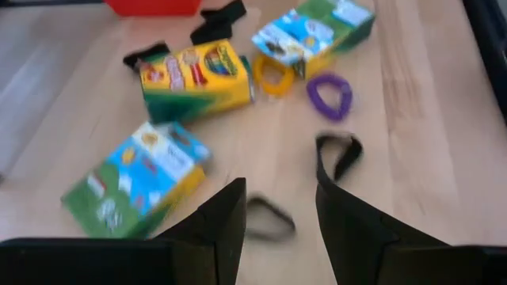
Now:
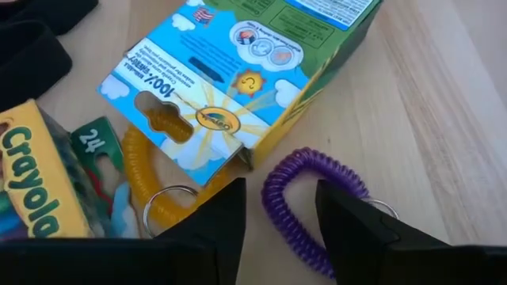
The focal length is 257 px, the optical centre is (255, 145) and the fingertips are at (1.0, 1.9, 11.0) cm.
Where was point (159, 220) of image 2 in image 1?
[265, 89]
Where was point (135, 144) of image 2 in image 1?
[258, 61]
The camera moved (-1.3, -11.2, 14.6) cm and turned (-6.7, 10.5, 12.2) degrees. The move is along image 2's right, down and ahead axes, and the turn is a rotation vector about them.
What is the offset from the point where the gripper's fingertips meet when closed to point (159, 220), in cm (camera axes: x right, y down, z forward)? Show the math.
Match in image 1: (265, 89)
Lens distortion: small
With the camera's turn undone = (265, 89) rotated by (6.7, -10.5, -12.2) degrees = (201, 60)
Disparity in y = 60 - 220 = -160 px
Pixels from centre = 60 - 145 = -85 px
Depth = (focal length * move down - pixels from centre * move ahead) / disparity = (257 * (-11.2) - (-85) * 14.6) / (-160) = (-2878.4 - (-1241)) / (-160) = -1637.4 / (-160) = 10.2 cm
Right of the camera = (x - centre x) * depth / focal length = (159 - 255) * 10.2 / 257 = -3.8 cm
Down from the camera = (y - centre y) * depth / focal length = (220 - 145) * 10.2 / 257 = 3.0 cm
Offset = (right, down, depth) - fingertips = (-3.8, 3.0, 10.2) - (1.0, 1.9, 11.0) = (-4.8, 1.1, -0.8) cm
Would closing now pinch that exact spot? maybe
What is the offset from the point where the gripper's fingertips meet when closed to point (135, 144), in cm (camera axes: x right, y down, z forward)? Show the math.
Match in image 1: (258, 61)
Lens distortion: small
With the camera's turn undone = (258, 61) rotated by (6.7, -10.5, -12.2) degrees = (187, 31)
Disparity in y = 31 - 144 = -113 px
Pixels from centre = 31 - 145 = -114 px
Depth = (focal length * move down - pixels from centre * move ahead) / disparity = (257 * (-11.2) - (-114) * 14.6) / (-113) = (-2878.4 - (-1664.4)) / (-113) = -1214 / (-113) = 10.7 cm
Right of the camera = (x - centre x) * depth / focal length = (135 - 255) * 10.7 / 257 = -5.0 cm
Down from the camera = (y - centre y) * depth / focal length = (144 - 145) * 10.7 / 257 = 0.0 cm
Offset = (right, down, depth) - fingertips = (-5.0, 0.0, 10.7) - (1.0, 1.9, 11.0) = (-6.0, -1.9, -0.3) cm
Would closing now pinch that exact spot? no
